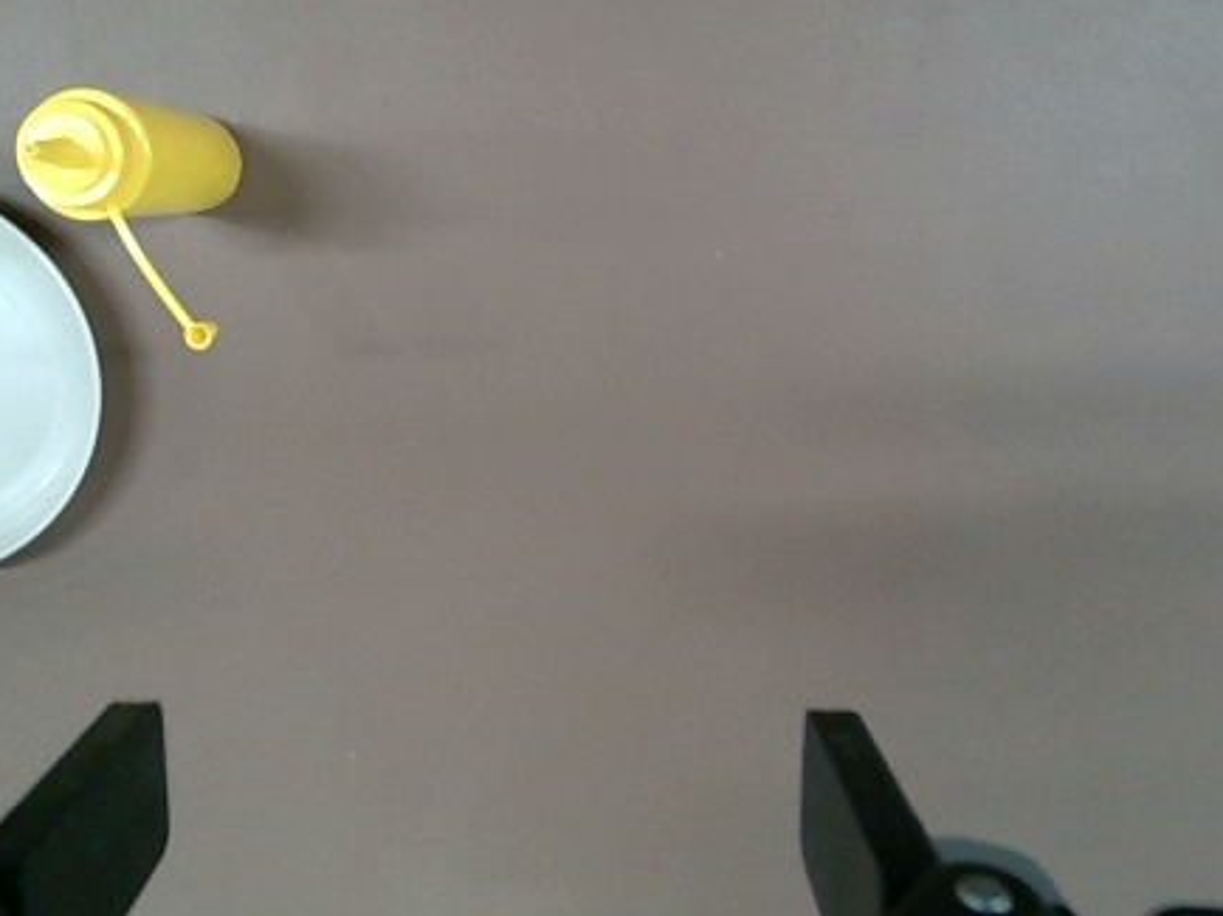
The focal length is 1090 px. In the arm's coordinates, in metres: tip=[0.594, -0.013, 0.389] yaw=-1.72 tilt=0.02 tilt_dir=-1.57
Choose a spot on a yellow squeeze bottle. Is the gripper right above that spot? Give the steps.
Yellow squeeze bottle: pixel (102, 156)
Spot straight below the gripper: (524, 369)
Error right in the picture ~ -0.151 m
Error up in the picture ~ 0.101 m
Picture right, in the arm's axes = (cos(yaw), sin(yaw)) = (cos(-1.72), sin(-1.72)) = (-0.149, -0.989)
Picture up, in the arm's axes = (-sin(yaw), cos(yaw)) = (0.989, -0.149)
Move = error right * picture right + error up * picture up = -0.151 * (-0.149, -0.989) + 0.101 * (0.989, -0.149) = (0.122, 0.134) m
Goal = tip + move = (0.594, -0.013) + (0.122, 0.134) = (0.716, 0.121) m
Length of the move = sqrt(0.122**2 + 0.134**2) = 0.181 m
Lined up (within 0.02 m)? 0.181 >= 0.02, so no
